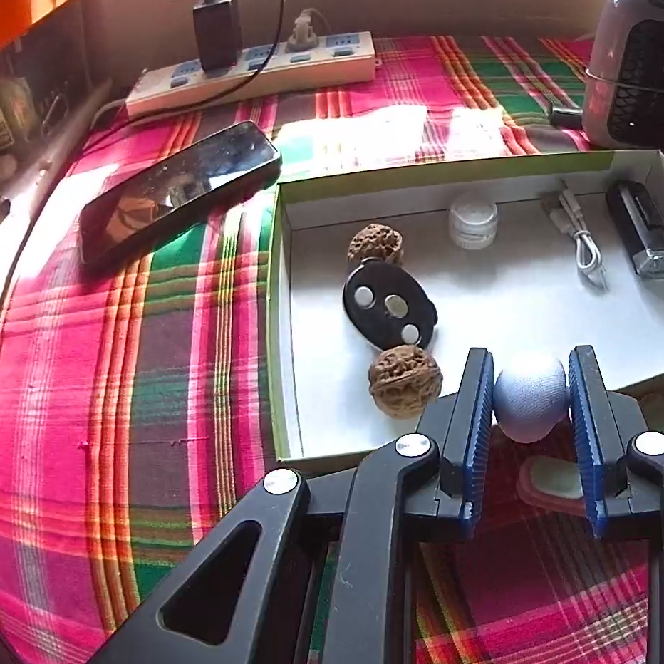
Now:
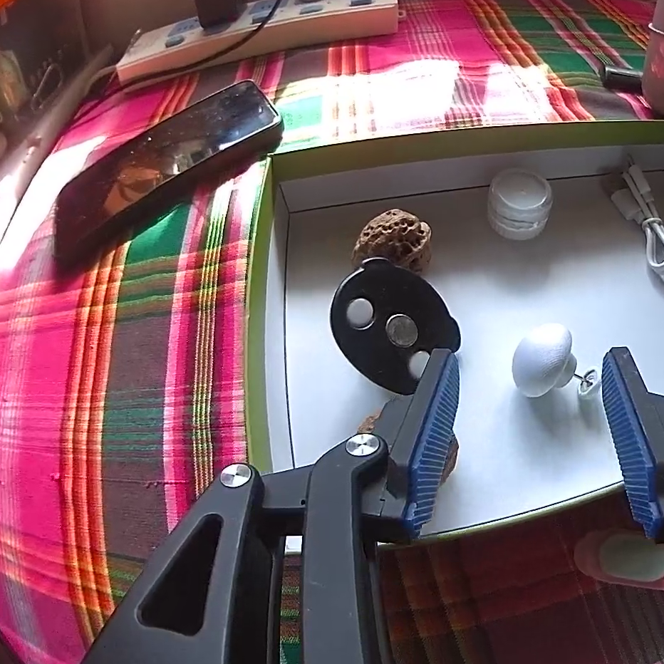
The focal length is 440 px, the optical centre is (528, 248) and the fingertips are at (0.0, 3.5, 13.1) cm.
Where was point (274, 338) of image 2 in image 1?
[284, 323]
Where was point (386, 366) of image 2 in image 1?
[384, 333]
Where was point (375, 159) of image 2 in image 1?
[360, 188]
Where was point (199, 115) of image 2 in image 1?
[209, 150]
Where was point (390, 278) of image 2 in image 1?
[384, 272]
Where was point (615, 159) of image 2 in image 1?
[552, 185]
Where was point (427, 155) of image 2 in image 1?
[402, 184]
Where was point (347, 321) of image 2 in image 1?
[355, 302]
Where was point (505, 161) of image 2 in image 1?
[464, 188]
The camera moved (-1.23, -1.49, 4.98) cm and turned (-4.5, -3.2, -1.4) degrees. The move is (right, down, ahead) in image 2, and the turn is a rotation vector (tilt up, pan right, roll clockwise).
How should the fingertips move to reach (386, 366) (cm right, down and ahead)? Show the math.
In image 1: (384, 333)
Lens distortion: small
Without the rotation = (384, 333) rotated by (4.5, 3.2, 1.4) degrees = (411, 293)
Shift in y = 293 - 366 = -73 px
Pixels from centre = 293 - 248 = 45 px
Depth = (focal length × move down - pixels from centre × move ahead) / shift = (440 × (-1.49) - 45 × 4.98) / (-73) = (-655.6 - 224.1) / (-73) = -879.7 / (-73) = 12.1 cm
Right of the camera ≈ -4.2 cm
Down from the camera ≈ 3.5 cm
Offset = (right, down, depth) - fingertips = (-4.2, 3.5, 12.1) - (0.0, 3.5, 13.1) = (-4.2, 0.0, -1.0) cm
Would closing now pinch that exact spot? maybe
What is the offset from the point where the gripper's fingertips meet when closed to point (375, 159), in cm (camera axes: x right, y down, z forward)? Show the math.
In image 1: (360, 188)
Lens distortion: too large to triangulate
Estimated depth ≈ 17.2 cm
Right of the camera ≈ -6.3 cm
Down from the camera ≈ -3.7 cm
Offset = (right, down, depth) - fingertips = (-6.3, -3.7, 17.2) - (0.0, 3.5, 13.1) = (-6.3, -7.2, 4.1) cm
Would closing now pinch that exact spot? no
